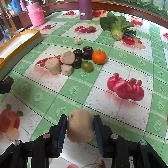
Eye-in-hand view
Give the depth of the green fruit @ (86, 66) relative to the camera.
21.1 centimetres from the camera.
Looking at this photo, what's the depth of the brown fruit @ (91, 28)?
The brown fruit @ (91, 28) sits about 30.8 centimetres away.
how far is it the brown fruit @ (91, 28) to the date @ (9, 80)
roughly 31.4 centimetres
Find the true width of the green fruit @ (86, 66).
2.9 centimetres or so.
The leafy green vegetable @ (117, 26) is how far from the camera?
Roughly 26.0 centimetres from the viewpoint.
